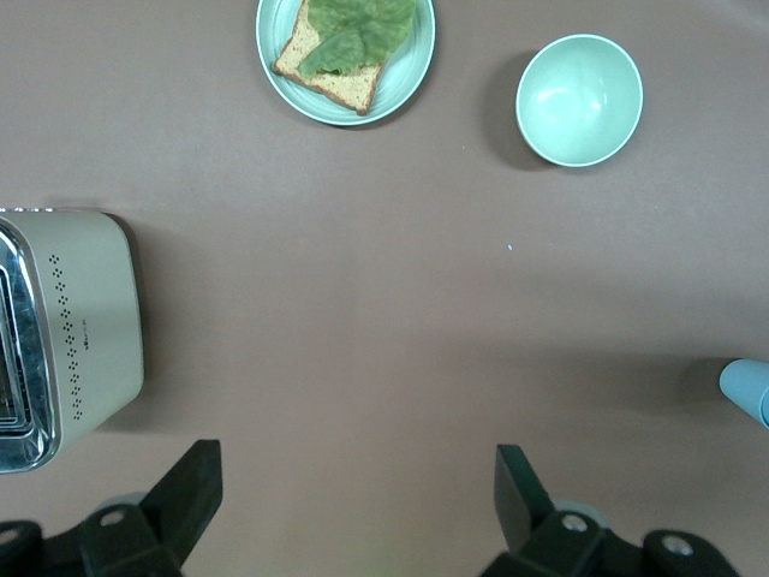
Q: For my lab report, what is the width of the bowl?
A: 13.5 cm
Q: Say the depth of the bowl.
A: 52.7 cm
